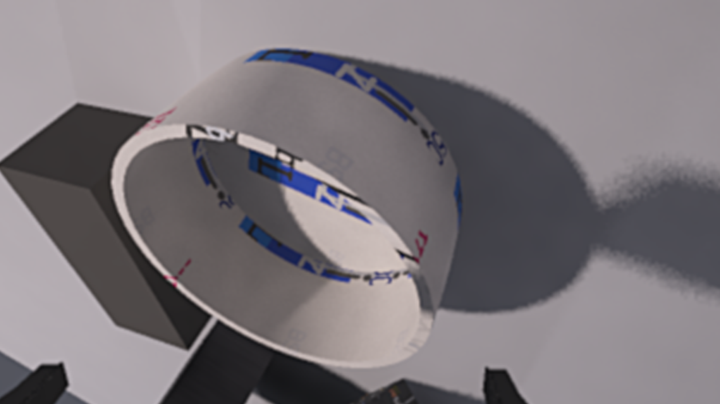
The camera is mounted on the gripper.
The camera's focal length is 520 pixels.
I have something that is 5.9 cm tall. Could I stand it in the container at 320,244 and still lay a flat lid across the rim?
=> no
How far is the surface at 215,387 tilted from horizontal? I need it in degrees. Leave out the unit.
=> 90
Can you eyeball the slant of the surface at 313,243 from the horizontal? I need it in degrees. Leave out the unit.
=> 0
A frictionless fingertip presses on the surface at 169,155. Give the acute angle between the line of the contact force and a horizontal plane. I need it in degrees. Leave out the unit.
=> 3
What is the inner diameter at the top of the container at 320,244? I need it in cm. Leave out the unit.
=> 8.2
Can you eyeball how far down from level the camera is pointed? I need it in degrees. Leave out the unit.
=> 40
